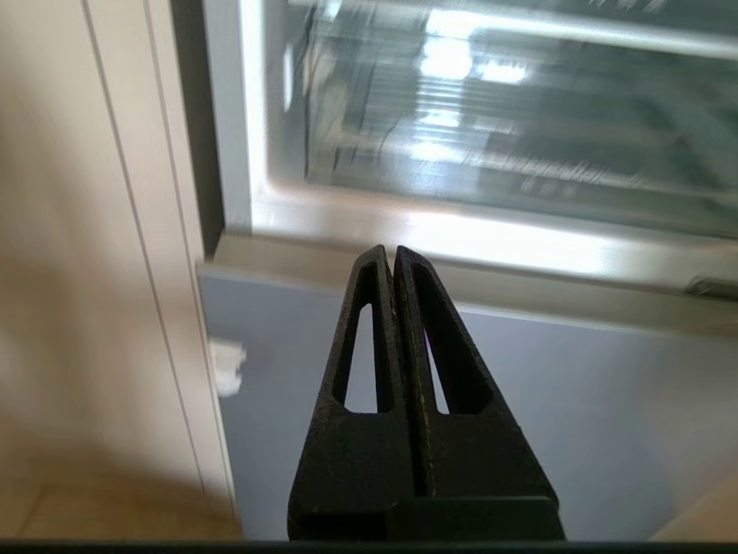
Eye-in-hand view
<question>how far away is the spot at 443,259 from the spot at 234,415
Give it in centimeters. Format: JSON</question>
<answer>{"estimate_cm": 32.2}</answer>
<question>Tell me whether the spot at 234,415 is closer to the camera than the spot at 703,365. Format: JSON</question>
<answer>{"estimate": false}</answer>
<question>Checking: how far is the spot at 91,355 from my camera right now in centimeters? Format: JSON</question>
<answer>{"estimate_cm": 68.7}</answer>
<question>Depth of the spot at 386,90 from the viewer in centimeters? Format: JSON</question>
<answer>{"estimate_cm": 43.6}</answer>
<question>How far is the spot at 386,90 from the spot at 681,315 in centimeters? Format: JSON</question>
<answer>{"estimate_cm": 34.3}</answer>
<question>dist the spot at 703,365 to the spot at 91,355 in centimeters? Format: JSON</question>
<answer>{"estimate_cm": 74.2}</answer>
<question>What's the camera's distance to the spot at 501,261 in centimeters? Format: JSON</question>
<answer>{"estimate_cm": 49.1}</answer>
